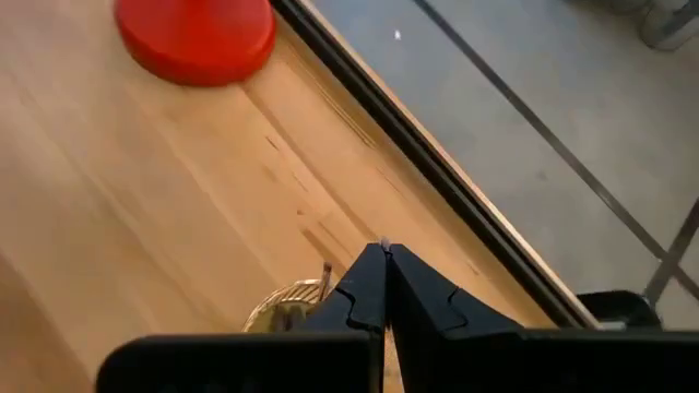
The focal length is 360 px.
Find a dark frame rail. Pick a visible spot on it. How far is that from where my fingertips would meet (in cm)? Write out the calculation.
Where the fingertips would meet: at (390, 257), depth: about 10.9 cm
Dark frame rail: at (438, 164), depth: about 36.1 cm
Ahead = object depth - fingertip depth = 36.1 - 10.9 = 25.2 cm
Right of the fingertips: about 7.3 cm
Down from the fingertips: about -5.2 cm
Distance = sqrt(ahead^2 + right^2 + down^2) = sqrt(25.2^2 + 7.3^2 + (-5.2)^2) = 26.7 cm
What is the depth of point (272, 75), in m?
0.364
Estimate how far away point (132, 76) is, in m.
0.323
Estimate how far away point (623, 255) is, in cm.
148.7
